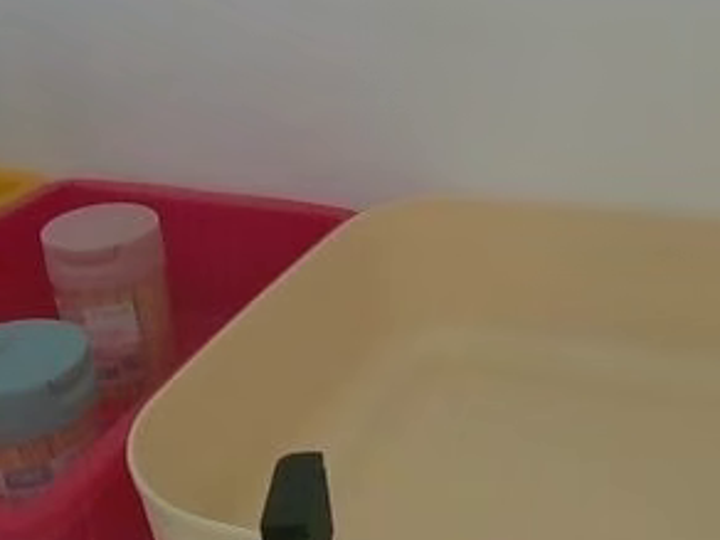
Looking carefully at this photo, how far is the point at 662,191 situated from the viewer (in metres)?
0.432

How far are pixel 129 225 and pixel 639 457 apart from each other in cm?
24.1

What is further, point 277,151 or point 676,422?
point 277,151

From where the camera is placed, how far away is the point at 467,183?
47.6 cm

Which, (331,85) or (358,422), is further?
(331,85)

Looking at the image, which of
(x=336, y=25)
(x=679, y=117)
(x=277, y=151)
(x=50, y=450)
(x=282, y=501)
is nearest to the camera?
(x=282, y=501)

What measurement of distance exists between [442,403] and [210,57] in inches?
8.32

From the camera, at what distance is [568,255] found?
455 mm

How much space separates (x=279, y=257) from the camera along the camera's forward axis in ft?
1.625

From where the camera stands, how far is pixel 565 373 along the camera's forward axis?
1.490 feet

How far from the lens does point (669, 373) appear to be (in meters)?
0.445

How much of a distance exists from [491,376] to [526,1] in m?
0.173

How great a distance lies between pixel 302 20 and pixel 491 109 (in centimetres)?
10.2

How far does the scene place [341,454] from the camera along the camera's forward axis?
0.414 m

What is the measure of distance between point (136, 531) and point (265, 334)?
0.287 ft

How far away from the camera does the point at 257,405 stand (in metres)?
0.376

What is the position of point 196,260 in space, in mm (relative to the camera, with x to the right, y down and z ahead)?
(-83, -5, 515)

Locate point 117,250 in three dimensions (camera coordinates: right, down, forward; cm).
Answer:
(-10.0, -0.8, 42.4)

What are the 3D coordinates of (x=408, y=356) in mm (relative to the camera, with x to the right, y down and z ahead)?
(24, 42, 474)

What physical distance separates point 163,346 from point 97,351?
0.029 meters

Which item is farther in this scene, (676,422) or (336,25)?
(336,25)

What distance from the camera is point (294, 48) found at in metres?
0.482

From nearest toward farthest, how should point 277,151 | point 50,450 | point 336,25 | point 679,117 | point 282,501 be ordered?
1. point 282,501
2. point 50,450
3. point 679,117
4. point 336,25
5. point 277,151
